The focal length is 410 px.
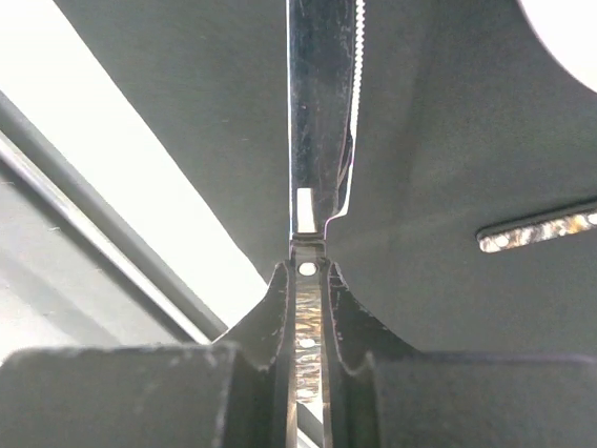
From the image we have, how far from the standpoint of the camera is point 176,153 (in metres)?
0.193

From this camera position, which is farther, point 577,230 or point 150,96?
point 577,230

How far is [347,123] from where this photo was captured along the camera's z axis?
0.109 m

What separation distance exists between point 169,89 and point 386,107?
0.303ft

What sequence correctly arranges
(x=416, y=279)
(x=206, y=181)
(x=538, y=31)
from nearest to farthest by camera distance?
1. (x=538, y=31)
2. (x=206, y=181)
3. (x=416, y=279)

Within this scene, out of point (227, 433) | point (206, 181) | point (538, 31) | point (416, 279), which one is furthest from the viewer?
point (416, 279)

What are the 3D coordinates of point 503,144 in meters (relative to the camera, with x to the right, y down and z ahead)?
(0.094, -0.036, 0.183)

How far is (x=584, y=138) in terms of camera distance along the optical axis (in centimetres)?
17.9

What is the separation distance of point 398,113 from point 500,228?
3.45 inches

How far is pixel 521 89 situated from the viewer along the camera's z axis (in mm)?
167

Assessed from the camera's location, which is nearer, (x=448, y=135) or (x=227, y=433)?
(x=227, y=433)

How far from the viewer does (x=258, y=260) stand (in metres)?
0.231

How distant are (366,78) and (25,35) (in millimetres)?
138

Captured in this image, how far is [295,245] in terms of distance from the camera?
5.09 inches

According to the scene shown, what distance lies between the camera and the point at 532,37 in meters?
0.155

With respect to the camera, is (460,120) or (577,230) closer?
(460,120)

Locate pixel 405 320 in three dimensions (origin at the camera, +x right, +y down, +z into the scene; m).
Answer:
(0.068, 0.061, 0.259)

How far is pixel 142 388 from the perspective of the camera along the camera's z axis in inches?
1.26

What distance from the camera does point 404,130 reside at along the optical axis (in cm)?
18.1

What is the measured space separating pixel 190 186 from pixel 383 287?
0.123m

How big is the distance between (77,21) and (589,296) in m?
0.300

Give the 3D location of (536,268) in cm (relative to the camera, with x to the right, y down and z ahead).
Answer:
(13.6, 2.6, 22.8)

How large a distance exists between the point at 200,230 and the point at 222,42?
3.94 inches
